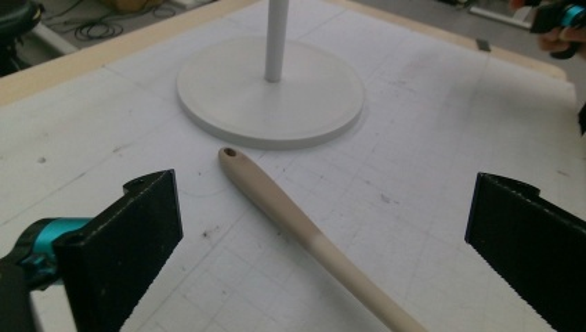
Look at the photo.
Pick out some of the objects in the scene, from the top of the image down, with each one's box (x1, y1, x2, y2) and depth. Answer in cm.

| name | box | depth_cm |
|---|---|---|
| white round base stand | [177, 37, 365, 149] | 31.8 |
| beige wooden spoon handle | [218, 148, 426, 332] | 23.8 |

